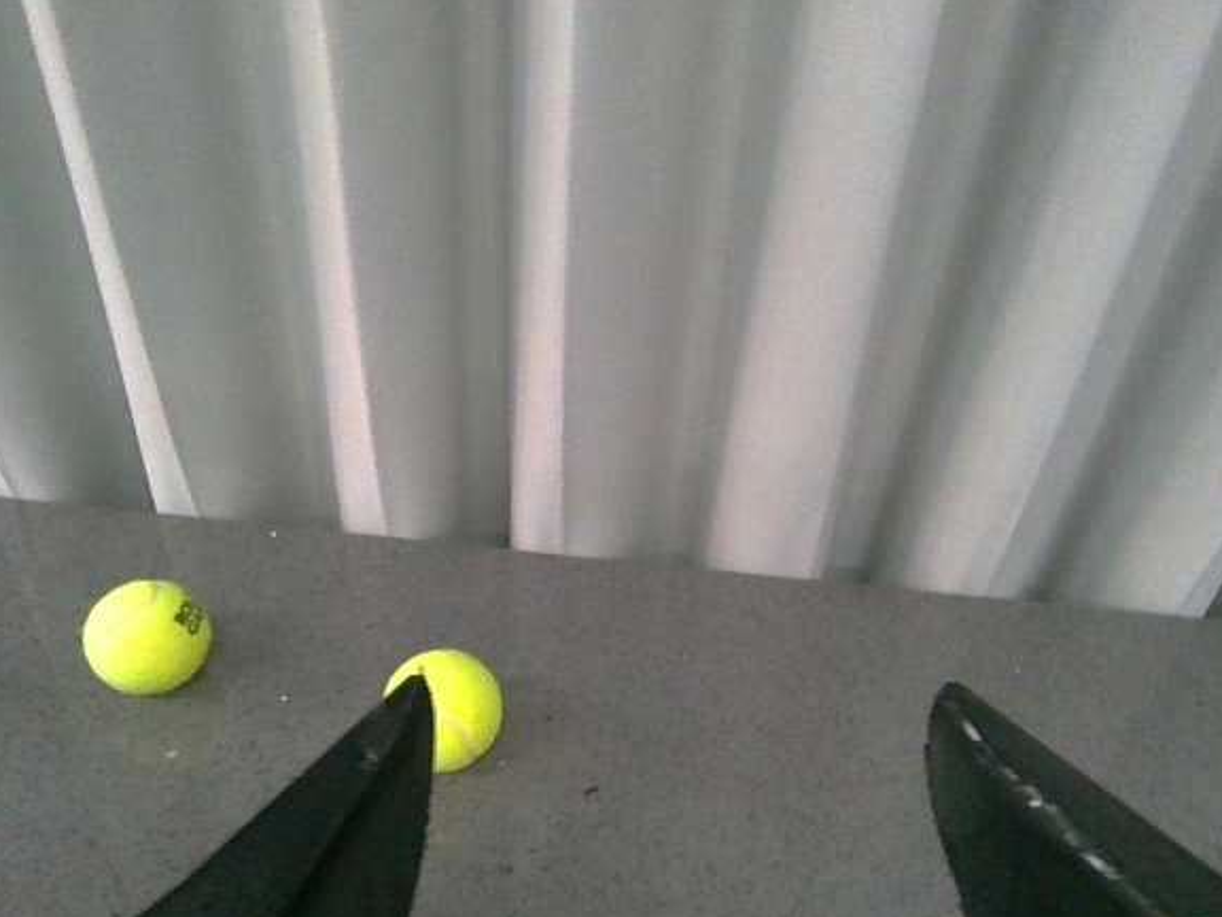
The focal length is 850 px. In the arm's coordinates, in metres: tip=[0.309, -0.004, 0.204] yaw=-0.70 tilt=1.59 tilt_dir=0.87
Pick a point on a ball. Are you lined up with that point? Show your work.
Ball: at (463, 688)
Where the gripper would land, going straight down: below the picture
Gap right in the picture ~ -0.080 m
Gap up in the picture ~ 0.281 m
Picture right, in the arm's axes = (cos(yaw), sin(yaw)) = (cos(-0.70), sin(-0.70)) = (0.765, -0.644)
Picture up, in the arm's axes = (-sin(yaw), cos(yaw)) = (0.644, 0.765)
Move = gap right * picture right + gap up * picture up = -0.080 * (0.765, -0.644) + 0.281 * (0.644, 0.765) = (0.120, 0.266) m
Target = tip + move = (0.309, -0.004) + (0.120, 0.266) = (0.429, 0.262) m
Length of the move = sqrt(0.120**2 + 0.266**2) = 0.292 m
Lined up (within 0.02 m)? 0.292 >= 0.02, so no
